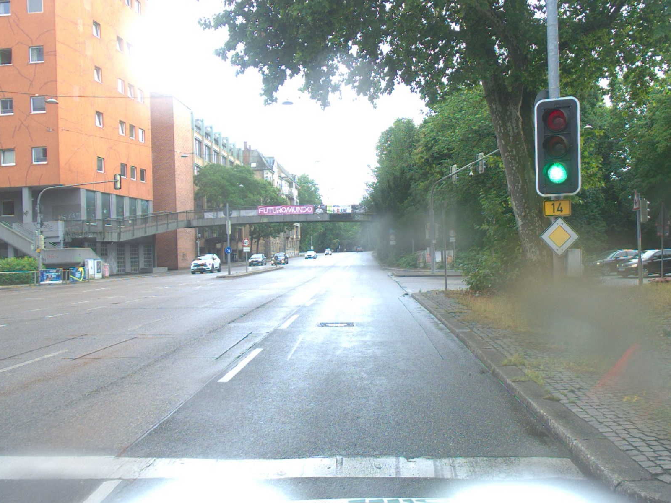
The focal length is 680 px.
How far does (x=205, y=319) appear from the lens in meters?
16.2

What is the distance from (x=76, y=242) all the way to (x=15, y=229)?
4.71 meters

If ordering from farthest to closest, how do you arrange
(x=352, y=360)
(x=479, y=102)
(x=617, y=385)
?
(x=479, y=102) → (x=352, y=360) → (x=617, y=385)

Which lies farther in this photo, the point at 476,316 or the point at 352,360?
the point at 476,316

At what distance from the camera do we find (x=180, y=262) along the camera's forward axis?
7868cm

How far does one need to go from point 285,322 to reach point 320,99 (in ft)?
41.0

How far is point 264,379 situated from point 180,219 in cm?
7342

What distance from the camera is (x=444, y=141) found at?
57.1 m

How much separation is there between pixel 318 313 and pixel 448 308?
10.8 feet

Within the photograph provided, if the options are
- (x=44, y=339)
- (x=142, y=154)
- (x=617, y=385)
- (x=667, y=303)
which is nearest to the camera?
(x=617, y=385)

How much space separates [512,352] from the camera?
31.1 ft

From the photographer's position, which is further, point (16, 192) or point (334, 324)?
point (16, 192)

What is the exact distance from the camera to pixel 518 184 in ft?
72.9

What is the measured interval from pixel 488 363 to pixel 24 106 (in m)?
56.6

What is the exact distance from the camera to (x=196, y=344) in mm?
11659

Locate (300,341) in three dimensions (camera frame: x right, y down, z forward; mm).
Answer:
(-608, 1494, 11811)

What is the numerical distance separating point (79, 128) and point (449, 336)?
177 feet

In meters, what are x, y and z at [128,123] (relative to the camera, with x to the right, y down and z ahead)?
(-20.51, -12.11, 68.18)

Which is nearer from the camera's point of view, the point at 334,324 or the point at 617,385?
the point at 617,385

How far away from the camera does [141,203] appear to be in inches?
2771

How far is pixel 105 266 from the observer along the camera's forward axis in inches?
2230

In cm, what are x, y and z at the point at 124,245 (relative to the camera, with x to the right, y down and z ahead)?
(-2046, -55, 6693)

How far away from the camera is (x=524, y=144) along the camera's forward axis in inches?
880
